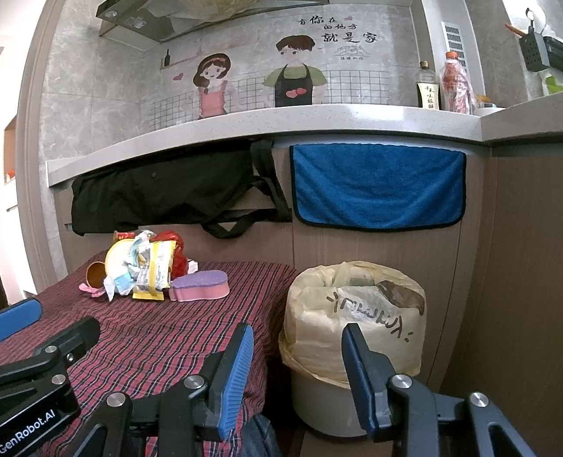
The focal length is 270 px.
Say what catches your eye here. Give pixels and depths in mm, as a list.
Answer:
- bin (353, 314): 334 mm

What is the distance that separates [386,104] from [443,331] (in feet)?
2.852

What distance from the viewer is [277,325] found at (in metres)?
0.451

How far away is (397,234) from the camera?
51.4 cm

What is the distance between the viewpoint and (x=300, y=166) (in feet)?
1.706

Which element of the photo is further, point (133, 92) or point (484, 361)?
point (133, 92)

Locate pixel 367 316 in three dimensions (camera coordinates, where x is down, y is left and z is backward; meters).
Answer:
(0.116, -0.115, -0.333)

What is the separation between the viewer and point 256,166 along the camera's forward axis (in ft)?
1.714

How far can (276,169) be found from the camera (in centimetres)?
54.9

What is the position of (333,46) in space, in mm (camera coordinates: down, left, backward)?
(-787, -203, -944)

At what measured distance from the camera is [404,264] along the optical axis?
52.2cm

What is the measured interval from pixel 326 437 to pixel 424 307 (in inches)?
12.35

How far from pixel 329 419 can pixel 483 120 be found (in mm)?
630

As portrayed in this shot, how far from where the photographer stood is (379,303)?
1.120 ft

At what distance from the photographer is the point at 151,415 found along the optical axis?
0.061 metres

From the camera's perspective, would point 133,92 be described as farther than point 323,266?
Yes

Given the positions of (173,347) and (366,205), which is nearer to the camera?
(173,347)

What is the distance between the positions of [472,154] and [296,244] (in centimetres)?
42.7
